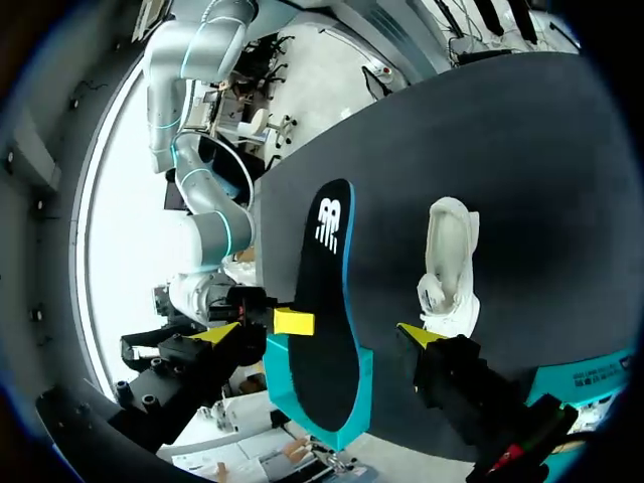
From where the picture was taken, the surface at (x=400, y=187) is about 44.2 centimeters away.
The surface at (x=229, y=263) sits deeper in the scene than the surface at (x=342, y=99), by 117.7 centimeters.
The surface at (x=165, y=326) appears at a camera distance of 191.8 centimeters.
The straight-line distance between the surface at (x=342, y=99) and the surface at (x=489, y=335) is 198.3 centimeters.
Ranking the surface at (x=489, y=335) and the surface at (x=422, y=404) by depth, the farther comes out as the surface at (x=422, y=404).
In this image, the depth of the surface at (x=177, y=155) is roughly 44.1 centimeters.
The vector from the surface at (x=422, y=404) to the surface at (x=165, y=326) has a length of 267.6 centimeters.
